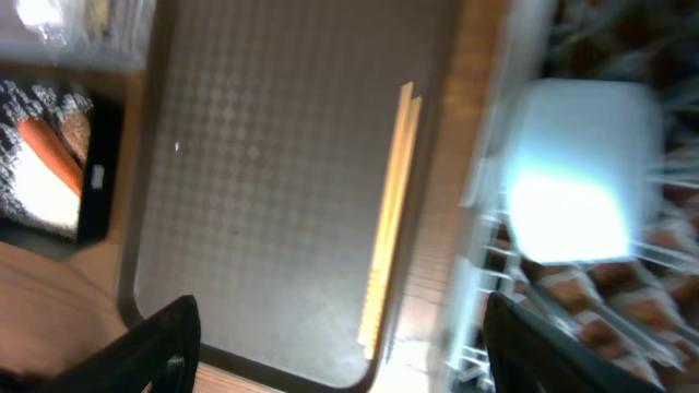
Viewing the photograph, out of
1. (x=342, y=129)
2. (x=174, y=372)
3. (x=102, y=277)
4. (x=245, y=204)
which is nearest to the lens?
(x=174, y=372)

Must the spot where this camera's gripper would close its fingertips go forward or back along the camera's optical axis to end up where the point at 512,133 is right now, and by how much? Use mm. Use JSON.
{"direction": "forward", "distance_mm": 111}

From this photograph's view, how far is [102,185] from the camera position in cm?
38.2

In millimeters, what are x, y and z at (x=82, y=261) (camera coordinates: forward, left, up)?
(413, 311, -79)

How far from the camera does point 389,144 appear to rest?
12.64 inches

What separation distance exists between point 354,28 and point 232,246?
243 mm

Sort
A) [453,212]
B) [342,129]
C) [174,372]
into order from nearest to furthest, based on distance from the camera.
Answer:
[174,372] → [453,212] → [342,129]

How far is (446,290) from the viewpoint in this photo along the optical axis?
1.025 feet

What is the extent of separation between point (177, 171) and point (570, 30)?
1.264ft

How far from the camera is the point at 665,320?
10.55 inches

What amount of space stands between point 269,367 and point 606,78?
0.394m

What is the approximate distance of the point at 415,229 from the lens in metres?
0.316

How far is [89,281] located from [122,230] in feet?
0.265

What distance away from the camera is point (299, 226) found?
1.129 feet

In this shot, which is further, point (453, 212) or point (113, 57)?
point (113, 57)

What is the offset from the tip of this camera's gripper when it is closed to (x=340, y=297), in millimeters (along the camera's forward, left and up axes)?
(241, 5, -62)

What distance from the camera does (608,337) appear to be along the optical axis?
27.9 centimetres

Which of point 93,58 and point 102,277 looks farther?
point 102,277

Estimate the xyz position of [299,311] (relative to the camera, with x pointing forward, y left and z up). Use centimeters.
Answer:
(34.6, 4.5, -11.4)

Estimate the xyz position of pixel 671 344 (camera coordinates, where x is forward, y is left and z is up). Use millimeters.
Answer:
(267, -247, -114)

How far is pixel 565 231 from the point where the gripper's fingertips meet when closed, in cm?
15.5

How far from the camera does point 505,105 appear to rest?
256mm

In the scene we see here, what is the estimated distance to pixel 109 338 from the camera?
1.330 ft

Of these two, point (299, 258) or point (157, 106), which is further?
point (157, 106)

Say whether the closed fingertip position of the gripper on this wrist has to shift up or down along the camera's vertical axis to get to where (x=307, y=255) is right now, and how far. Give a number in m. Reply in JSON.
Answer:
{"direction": "down", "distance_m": 0.024}

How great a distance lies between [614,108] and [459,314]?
15.8 centimetres

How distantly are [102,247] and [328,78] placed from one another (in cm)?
32.2
